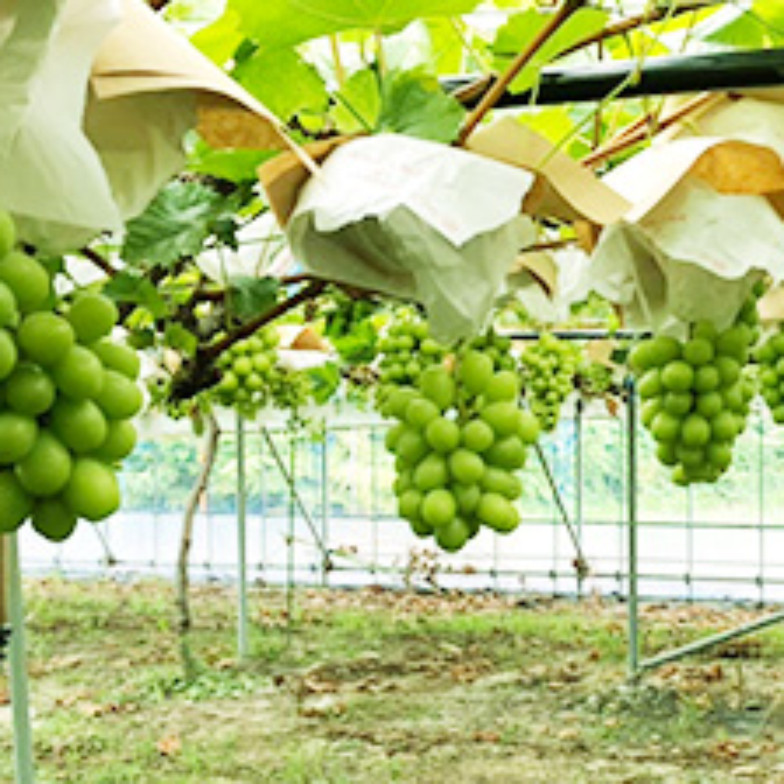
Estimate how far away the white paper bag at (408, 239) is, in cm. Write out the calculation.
Edge pixels: (303, 187), (507, 293)
Physical size ≈ 20.9 cm
Size in the image = √((507 - 303)² + (293 - 187)²) = 230 px
Focal length ≈ 1320 px
Depth = focal length · physical size / size in the image = 1320 · 20.9 / 230 = 119.9 cm
